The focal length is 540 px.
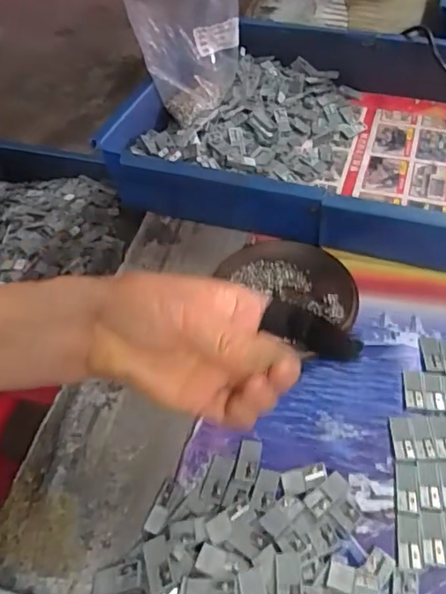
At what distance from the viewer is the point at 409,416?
1.224 feet

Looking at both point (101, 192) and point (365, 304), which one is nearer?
point (365, 304)

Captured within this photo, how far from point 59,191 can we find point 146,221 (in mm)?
276

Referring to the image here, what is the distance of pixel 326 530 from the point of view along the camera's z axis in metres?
0.33

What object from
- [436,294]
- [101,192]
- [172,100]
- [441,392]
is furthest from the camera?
[101,192]

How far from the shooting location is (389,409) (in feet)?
1.25

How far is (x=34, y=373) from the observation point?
33.0 centimetres

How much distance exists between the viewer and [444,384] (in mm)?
383

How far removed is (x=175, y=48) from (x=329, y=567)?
462mm

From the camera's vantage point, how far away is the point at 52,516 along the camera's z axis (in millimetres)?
365

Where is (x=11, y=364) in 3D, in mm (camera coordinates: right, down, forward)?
(-118, 35, 331)

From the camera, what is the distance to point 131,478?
37.5cm

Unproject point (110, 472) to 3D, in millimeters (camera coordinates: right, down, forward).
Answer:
(-70, 109, 378)

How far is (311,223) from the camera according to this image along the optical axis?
1.422ft

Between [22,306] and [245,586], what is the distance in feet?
0.64

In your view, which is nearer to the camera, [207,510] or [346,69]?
[207,510]

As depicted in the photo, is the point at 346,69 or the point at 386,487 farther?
the point at 346,69

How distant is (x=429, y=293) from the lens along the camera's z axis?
43.1cm

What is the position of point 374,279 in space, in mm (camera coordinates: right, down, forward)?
(128, -16, 448)

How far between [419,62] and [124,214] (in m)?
0.41

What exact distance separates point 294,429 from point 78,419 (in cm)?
14.9

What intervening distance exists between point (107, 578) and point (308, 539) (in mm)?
114

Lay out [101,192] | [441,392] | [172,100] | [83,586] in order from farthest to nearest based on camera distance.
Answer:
[101,192]
[172,100]
[441,392]
[83,586]
